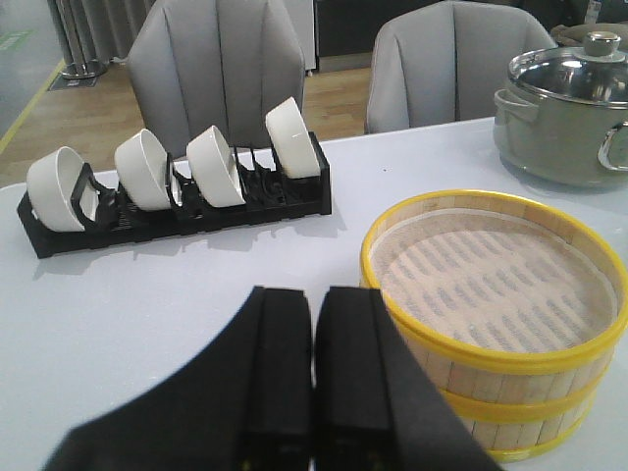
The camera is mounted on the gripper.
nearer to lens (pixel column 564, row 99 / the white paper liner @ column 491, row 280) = white paper liner @ column 491, row 280
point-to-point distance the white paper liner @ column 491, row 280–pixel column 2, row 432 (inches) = 18.4
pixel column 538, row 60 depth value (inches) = 29.7
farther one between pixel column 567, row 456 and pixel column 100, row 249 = pixel column 100, row 249
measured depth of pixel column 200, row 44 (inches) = 55.5
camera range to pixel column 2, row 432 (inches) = 17.4
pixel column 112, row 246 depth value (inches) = 26.0
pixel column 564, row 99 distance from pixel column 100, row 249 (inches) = 25.9
